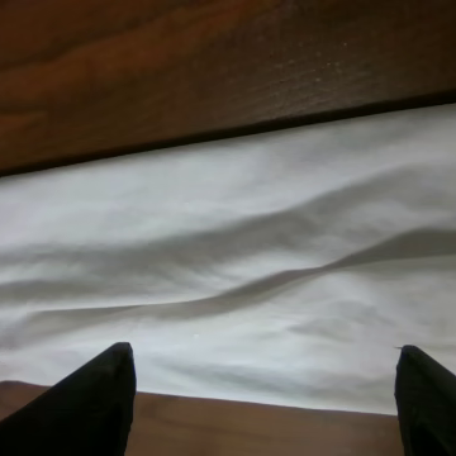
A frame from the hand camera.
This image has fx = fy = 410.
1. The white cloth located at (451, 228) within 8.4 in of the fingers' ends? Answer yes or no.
Yes
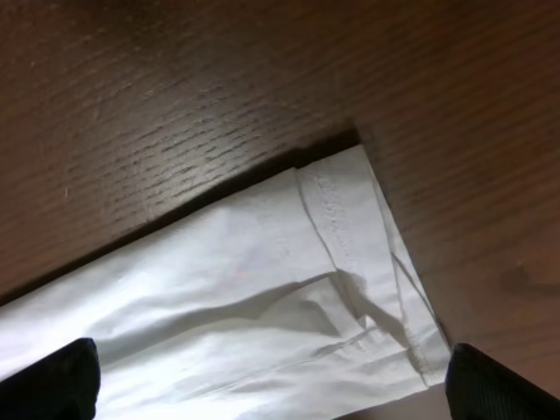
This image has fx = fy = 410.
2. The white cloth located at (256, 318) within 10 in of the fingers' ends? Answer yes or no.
Yes
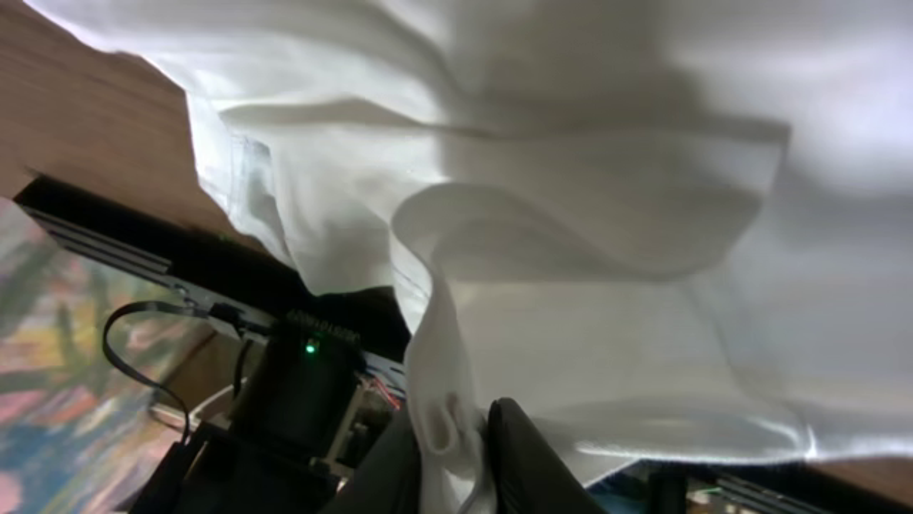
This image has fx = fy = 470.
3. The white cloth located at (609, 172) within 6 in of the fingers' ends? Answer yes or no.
Yes
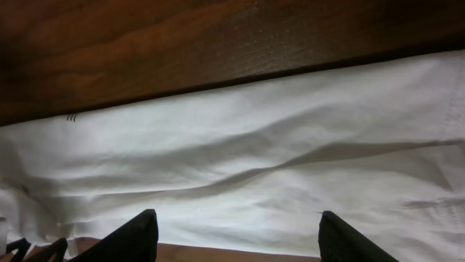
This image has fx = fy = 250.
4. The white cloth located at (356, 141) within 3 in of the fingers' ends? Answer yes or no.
No
